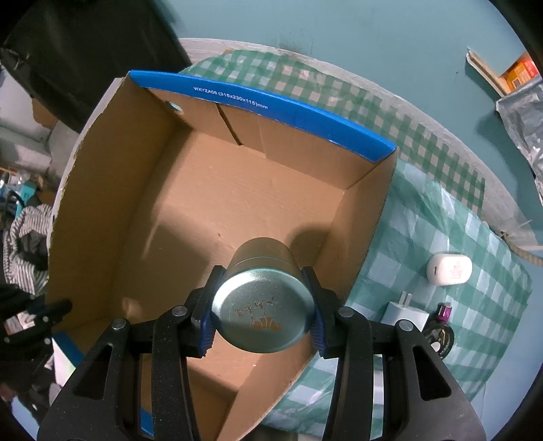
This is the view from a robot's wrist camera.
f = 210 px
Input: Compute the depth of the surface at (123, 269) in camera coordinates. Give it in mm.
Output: Close to 226 mm.
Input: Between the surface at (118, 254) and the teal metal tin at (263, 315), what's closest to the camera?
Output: The teal metal tin at (263, 315) is the nearer one.
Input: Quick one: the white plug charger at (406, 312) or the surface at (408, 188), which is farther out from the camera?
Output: The farther one is the surface at (408, 188).
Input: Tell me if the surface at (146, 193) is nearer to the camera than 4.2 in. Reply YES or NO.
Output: NO
